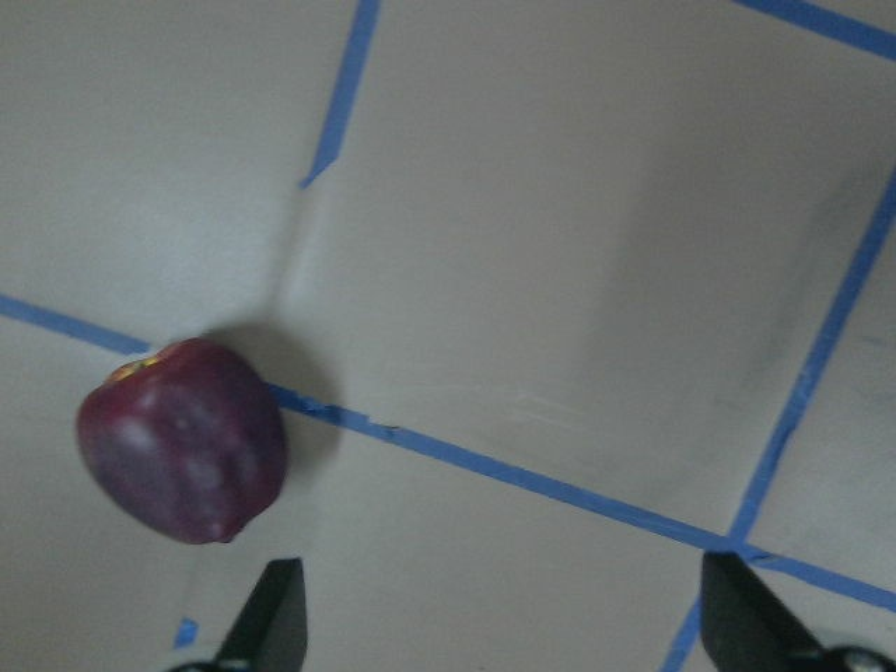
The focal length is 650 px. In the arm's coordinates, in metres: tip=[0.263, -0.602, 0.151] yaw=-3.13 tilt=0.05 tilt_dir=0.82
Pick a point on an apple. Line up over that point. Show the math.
Apple: pixel (182, 437)
Where the gripper would land: (487, 409)
Gap right in the picture ≈ -0.123 m
Gap up in the picture ≈ 0.004 m
Picture right, in the arm's axes = (cos(yaw), sin(yaw)) = (cos(-3.13), sin(-3.13)) = (-1.000, -0.012)
Picture up, in the arm's axes = (-sin(yaw), cos(yaw)) = (0.012, -1.000)
Move = gap right · picture right + gap up · picture up = -0.123 · (-1.000, -0.012) + 0.004 · (0.012, -1.000) = (0.123, -0.003) m
Target = tip + move = (0.263, -0.602) + (0.123, -0.003) = (0.386, -0.605) m
Distance to move = √(0.123² + (-0.003)²) = 0.123 m
Lined up already (within 0.02 m)? 0.123 ≥ 0.02, so no
